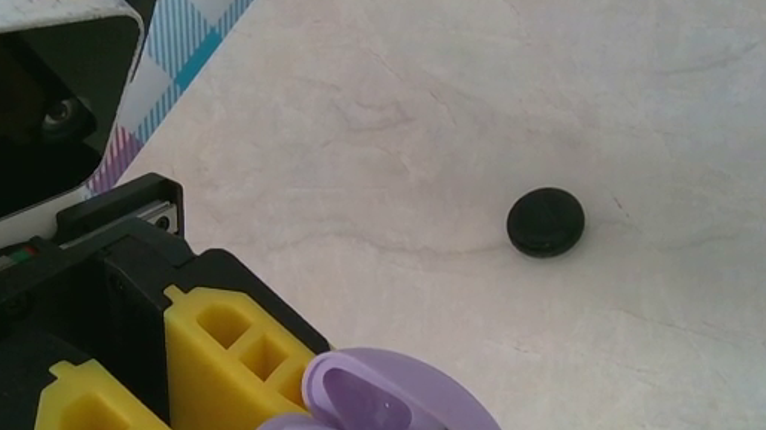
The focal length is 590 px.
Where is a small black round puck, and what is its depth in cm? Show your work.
Position in the image: (546, 222)
Endpoints: (506, 223), (585, 223)
Size in pixels = 585 - 506 = 79 px
Actual size: about 4.9 cm
Distance from the camera = focal length * actual size / size in pixels = 590 * 4.9 / 79 = 36.6 cm
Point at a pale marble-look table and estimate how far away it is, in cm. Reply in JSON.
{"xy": [653, 90], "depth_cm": 40.3}
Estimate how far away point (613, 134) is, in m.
0.40
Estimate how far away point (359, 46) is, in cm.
57.5
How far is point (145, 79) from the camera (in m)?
0.72
